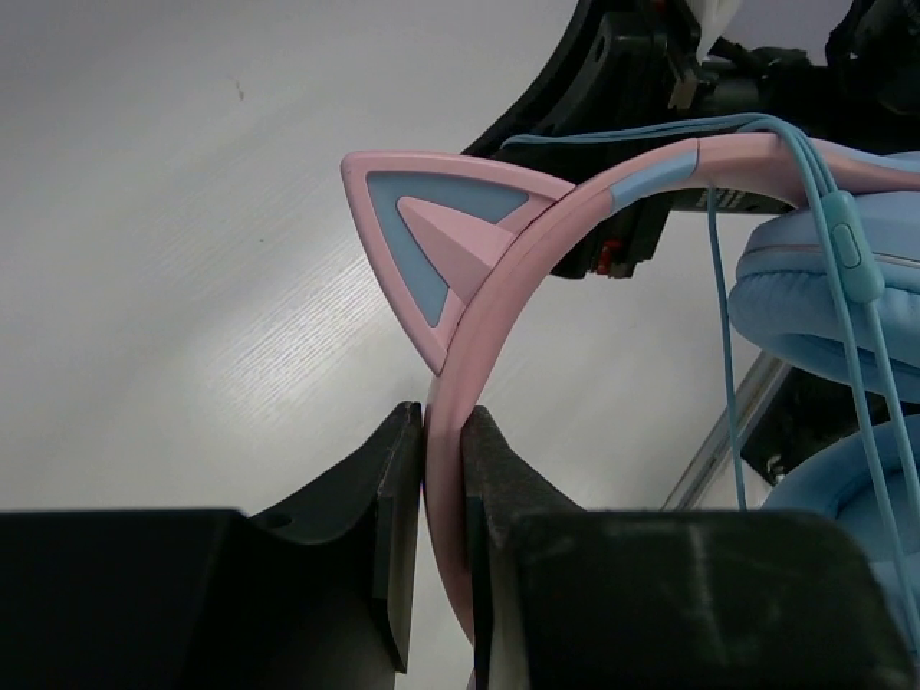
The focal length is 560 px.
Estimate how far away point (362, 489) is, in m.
0.088
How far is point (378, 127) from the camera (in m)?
0.509
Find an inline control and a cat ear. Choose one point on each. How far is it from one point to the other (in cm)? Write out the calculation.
Inline control: pixel (848, 247), depth ≈ 12.0 cm
Cat ear: pixel (431, 237), depth ≈ 12.1 cm
Gap in the image plane ≈ 9.0 cm
Depth gap = 12.1 - 12.0 = 0.1 cm
Straight-line distance = sqrt(gap in the image plane^2 + depth gap^2) = sqrt(9.0^2 + 0.1^2) = 9.0 cm
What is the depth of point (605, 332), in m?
0.505
